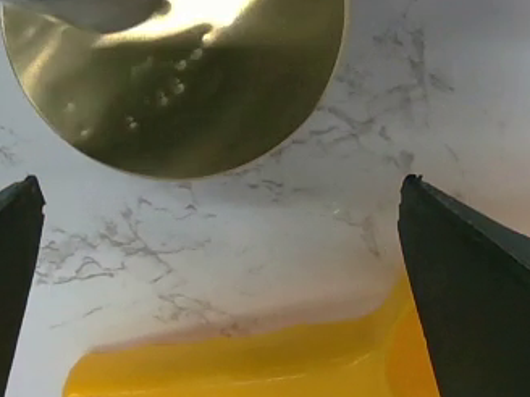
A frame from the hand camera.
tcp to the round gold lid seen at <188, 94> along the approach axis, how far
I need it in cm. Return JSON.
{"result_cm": 2.3}
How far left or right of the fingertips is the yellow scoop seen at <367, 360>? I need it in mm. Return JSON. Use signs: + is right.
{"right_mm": 45}
